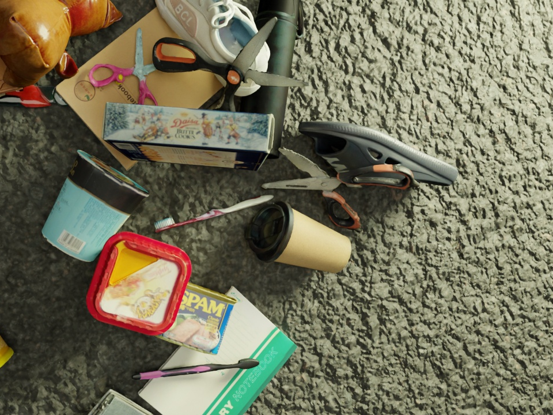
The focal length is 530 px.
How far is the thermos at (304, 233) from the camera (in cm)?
78.5
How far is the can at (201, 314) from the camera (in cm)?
75.1
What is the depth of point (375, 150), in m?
0.76
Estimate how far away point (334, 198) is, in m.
0.77
